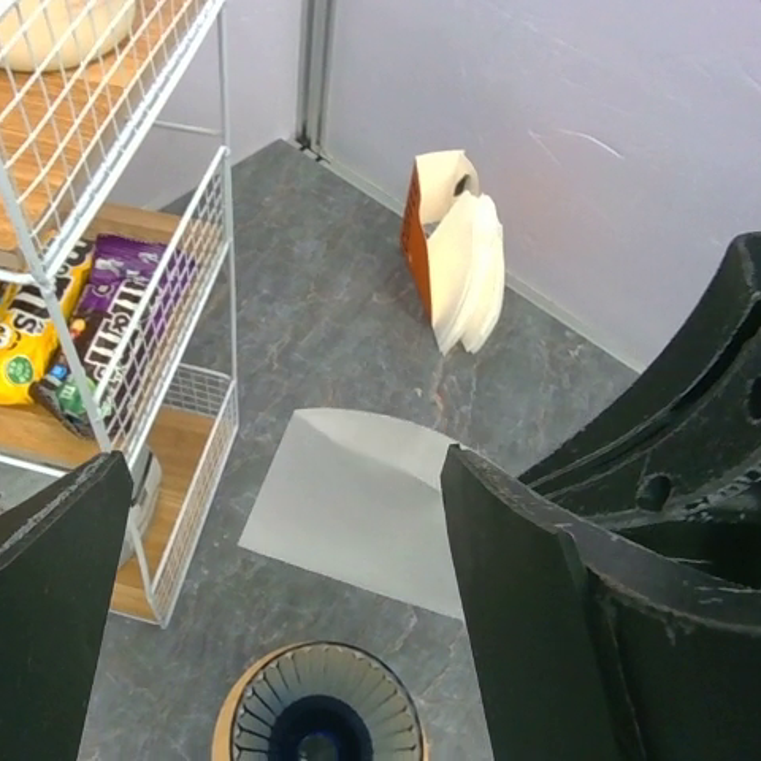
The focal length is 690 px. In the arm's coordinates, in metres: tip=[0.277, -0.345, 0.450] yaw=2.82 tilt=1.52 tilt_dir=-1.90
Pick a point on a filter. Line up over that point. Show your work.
Filter: at (317, 706)
Spot straight below the gripper: (273, 725)
Error right in the picture: about 0.025 m
Error up in the picture: about 0.011 m
Picture right, in the arm's axes = (cos(yaw), sin(yaw)) = (cos(2.82), sin(2.82)) = (-0.949, 0.316)
Picture up, in the arm's axes = (-sin(yaw), cos(yaw)) = (-0.316, -0.949)
Move = error right * picture right + error up * picture up = 0.025 * (-0.949, 0.316) + 0.011 * (-0.316, -0.949) = (-0.027, -0.003) m
Goal = tip + move = (0.277, -0.345) + (-0.027, -0.003) = (0.250, -0.348) m
Length of the move = sqrt((-0.027)^2 + (-0.003)^2) = 0.027 m
Lined up before the move (within 0.02 m)? 0.027 >= 0.02, so no
